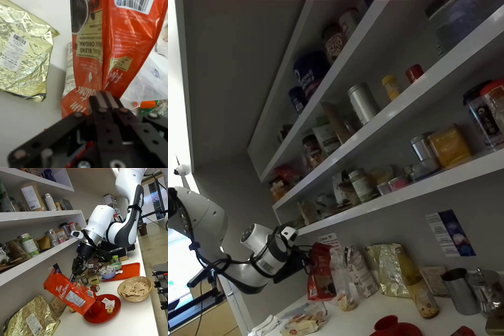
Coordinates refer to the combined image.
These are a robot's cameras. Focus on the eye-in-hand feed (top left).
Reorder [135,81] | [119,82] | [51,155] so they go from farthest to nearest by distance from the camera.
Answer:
[135,81], [119,82], [51,155]

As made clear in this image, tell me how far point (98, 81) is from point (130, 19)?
61 millimetres

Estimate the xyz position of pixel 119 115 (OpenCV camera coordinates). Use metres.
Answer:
(0.025, 0.023, 0.127)

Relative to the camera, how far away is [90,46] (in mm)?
171

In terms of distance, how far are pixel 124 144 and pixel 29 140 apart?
5.0 cm

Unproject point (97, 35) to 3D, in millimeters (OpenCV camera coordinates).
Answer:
(12, -44, 158)

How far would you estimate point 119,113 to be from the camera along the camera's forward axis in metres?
0.130

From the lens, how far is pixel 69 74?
0.583 metres

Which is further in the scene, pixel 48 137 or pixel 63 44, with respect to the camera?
pixel 63 44

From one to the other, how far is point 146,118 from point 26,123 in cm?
47.2

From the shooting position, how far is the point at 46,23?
56.0 cm

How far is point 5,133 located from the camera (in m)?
0.481

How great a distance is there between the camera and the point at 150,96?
788mm

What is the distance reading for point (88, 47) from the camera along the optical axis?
0.572 feet

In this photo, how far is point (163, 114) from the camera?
0.939m

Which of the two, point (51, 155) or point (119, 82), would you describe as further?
point (119, 82)

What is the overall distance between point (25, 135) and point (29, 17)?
14.52 inches
